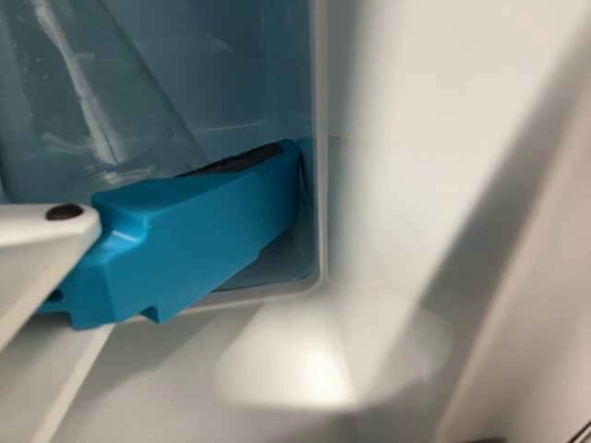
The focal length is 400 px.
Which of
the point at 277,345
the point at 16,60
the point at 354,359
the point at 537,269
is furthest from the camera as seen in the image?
the point at 16,60

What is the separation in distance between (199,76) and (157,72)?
0.074 feet

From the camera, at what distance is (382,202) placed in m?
0.07

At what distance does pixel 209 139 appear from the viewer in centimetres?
23.0

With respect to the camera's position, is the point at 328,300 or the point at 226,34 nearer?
the point at 328,300

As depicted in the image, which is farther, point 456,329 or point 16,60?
point 16,60

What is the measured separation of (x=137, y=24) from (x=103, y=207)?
17.6 cm

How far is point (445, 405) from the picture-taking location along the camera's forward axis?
64 mm

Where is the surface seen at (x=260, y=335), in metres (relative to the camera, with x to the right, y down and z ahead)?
(-0.011, 0.040, 0.141)

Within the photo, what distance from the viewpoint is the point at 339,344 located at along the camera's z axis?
129 millimetres

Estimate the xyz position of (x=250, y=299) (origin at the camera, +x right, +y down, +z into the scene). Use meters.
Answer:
(-0.015, 0.029, 0.151)

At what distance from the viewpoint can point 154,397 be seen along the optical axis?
0.420ft

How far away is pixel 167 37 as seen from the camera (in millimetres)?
218

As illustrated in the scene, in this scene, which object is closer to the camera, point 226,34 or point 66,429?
point 66,429

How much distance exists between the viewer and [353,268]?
0.10m

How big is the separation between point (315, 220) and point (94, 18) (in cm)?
16.8

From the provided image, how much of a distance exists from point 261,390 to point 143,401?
37 mm

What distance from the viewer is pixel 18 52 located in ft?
0.67

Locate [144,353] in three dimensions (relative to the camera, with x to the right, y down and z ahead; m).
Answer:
(-0.050, 0.045, 0.139)

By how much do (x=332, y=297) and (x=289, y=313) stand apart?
0.071ft

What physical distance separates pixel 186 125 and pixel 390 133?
0.608 feet

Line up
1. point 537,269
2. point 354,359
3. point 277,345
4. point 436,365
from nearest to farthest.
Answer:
point 537,269 < point 436,365 < point 354,359 < point 277,345

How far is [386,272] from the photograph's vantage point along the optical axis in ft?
0.26
